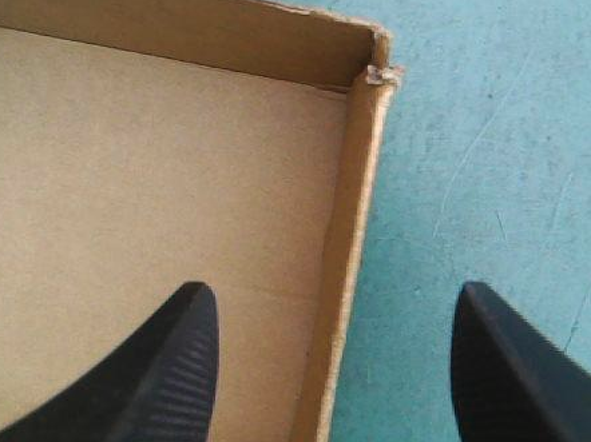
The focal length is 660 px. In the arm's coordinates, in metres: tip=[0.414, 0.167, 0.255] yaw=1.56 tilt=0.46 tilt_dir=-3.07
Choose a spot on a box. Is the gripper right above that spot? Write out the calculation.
Box: pixel (118, 136)
Going straight down, the gripper lands at: (339, 270)
Gap right in the image ~ -0.100 m
Gap up in the image ~ 0.055 m
Image right, in the arm's axes = (cos(yaw), sin(yaw)) = (cos(1.56), sin(1.56)) = (0.011, 1.000)
Image up, in the arm's axes = (-sin(yaw), cos(yaw)) = (-1.000, 0.011)
Move = gap right * image right + gap up * image up = -0.100 * (0.011, 1.000) + 0.055 * (-1.000, 0.011) = (-0.056, -0.099) m
New position = tip + move = (0.414, 0.167) + (-0.056, -0.099) = (0.358, 0.068) m
Distance to move = sqrt((-0.056)**2 + (-0.099)**2) = 0.114 m
Lined up (within 0.02 m)? 0.114 >= 0.02, so no
